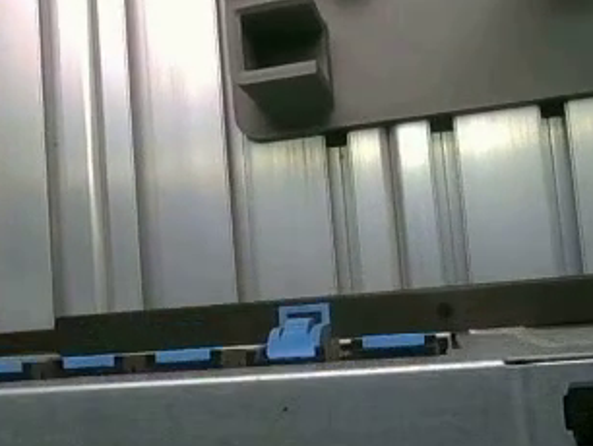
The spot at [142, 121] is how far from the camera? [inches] 12.4
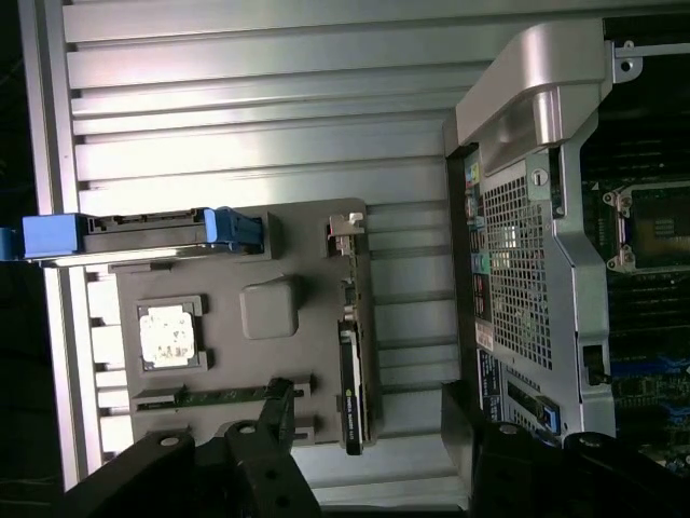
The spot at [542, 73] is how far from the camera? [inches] 8.1
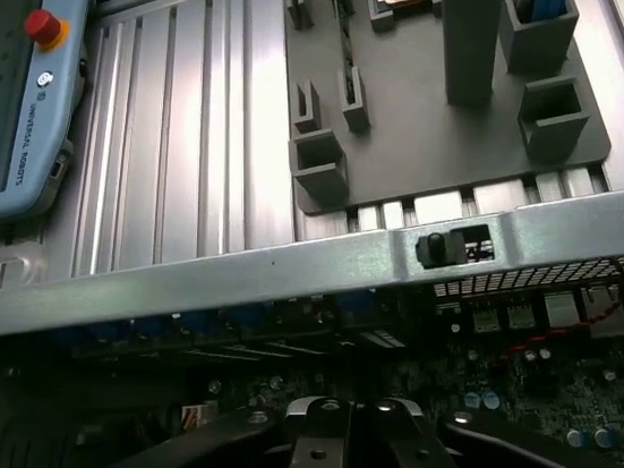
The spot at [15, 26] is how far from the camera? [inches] 17.8
